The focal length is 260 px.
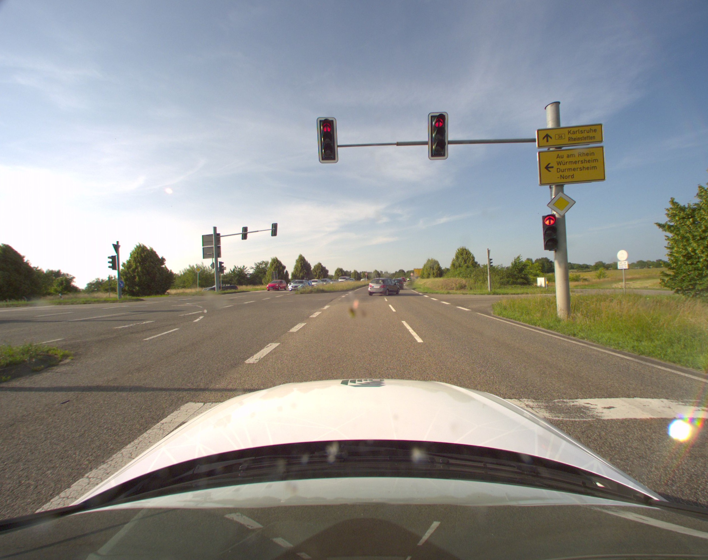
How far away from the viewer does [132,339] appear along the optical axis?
6935 millimetres

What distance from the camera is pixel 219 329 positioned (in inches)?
315

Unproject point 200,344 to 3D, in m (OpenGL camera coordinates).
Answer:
(-3.71, -1.54, -6.22)

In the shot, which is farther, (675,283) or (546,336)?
(675,283)

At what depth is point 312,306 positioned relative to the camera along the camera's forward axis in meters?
14.7

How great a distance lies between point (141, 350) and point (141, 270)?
4077 centimetres

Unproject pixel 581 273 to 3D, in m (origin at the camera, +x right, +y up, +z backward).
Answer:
(45.21, 1.00, -53.78)

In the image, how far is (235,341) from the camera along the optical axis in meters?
6.57

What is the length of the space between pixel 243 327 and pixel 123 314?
8.67 m

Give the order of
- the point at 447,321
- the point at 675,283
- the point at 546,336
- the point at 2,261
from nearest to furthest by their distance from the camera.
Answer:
the point at 546,336 → the point at 447,321 → the point at 675,283 → the point at 2,261

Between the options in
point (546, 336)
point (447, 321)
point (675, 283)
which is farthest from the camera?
point (675, 283)

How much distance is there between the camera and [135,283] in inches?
1472

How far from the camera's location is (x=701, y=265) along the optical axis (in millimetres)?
10755

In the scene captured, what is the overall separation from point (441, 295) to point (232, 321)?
17.6 meters

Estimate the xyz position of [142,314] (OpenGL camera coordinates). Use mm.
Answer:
(-10326, -1671, -12650)

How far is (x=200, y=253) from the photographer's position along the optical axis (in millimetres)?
29599

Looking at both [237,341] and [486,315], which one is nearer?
[237,341]

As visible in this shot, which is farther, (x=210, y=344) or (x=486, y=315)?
(x=486, y=315)

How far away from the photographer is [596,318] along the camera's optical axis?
25.7 feet

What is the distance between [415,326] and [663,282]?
12.9 m

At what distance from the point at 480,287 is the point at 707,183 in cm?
1769

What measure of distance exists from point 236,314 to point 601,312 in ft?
43.9

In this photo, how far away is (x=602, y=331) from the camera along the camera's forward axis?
6700mm
